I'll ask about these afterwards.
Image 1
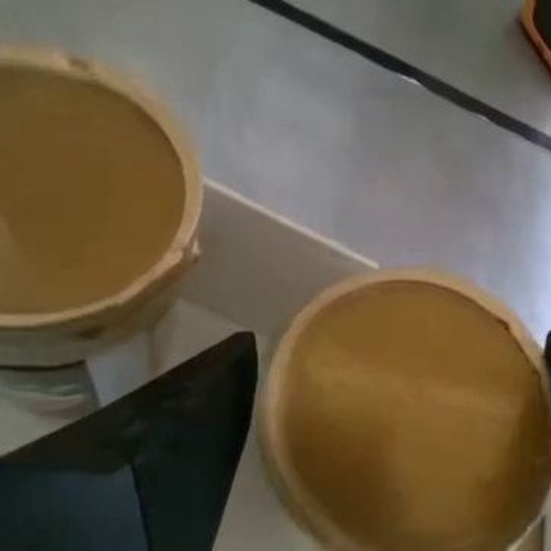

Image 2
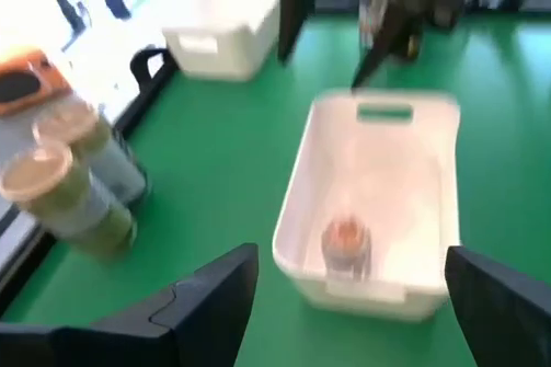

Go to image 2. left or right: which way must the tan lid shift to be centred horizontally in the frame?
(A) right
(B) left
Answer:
A
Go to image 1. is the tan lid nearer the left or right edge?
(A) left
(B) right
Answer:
B
